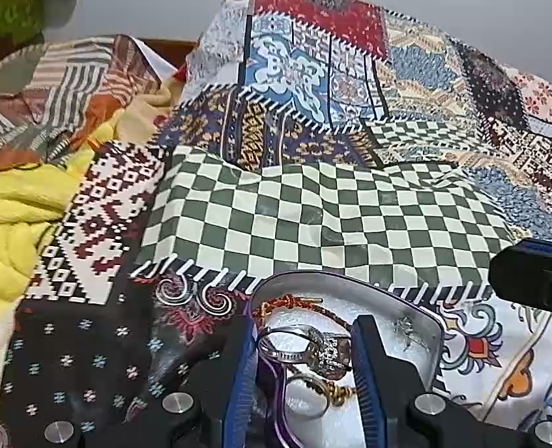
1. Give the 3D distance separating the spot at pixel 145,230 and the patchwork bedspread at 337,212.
About 5.0 in
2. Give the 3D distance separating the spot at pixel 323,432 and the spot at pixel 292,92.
About 15.9 in
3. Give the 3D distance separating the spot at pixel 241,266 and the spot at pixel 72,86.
About 28.7 in
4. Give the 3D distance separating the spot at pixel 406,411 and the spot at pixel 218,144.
About 14.1 in
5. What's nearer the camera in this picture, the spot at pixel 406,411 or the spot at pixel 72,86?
The spot at pixel 406,411
